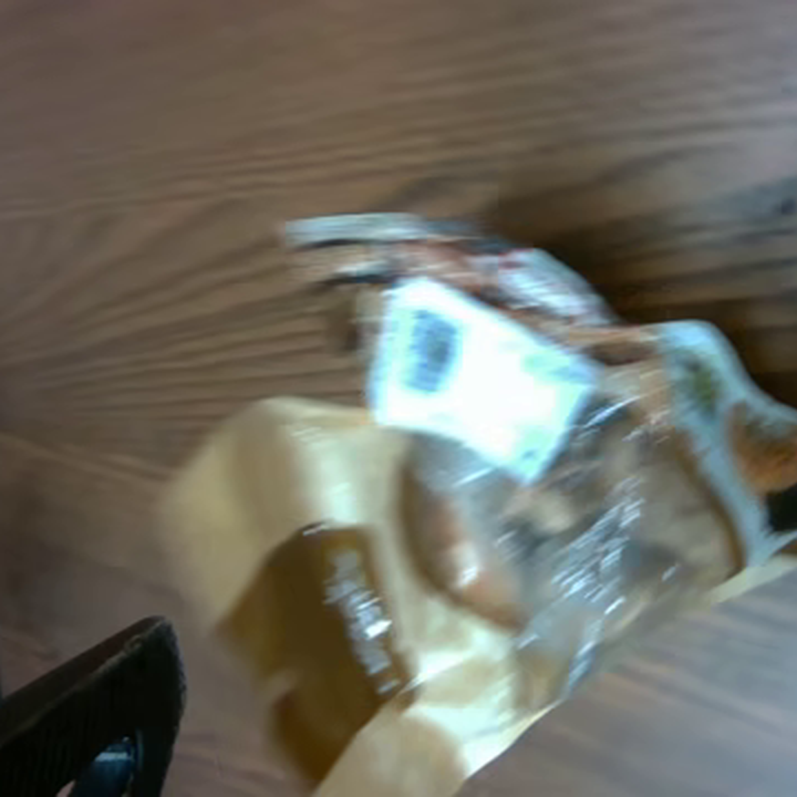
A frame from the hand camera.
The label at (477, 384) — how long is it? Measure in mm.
Around 50 millimeters

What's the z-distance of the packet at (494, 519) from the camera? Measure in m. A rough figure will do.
Around 0.19 meters

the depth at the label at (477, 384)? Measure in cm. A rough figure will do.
Around 17 centimeters

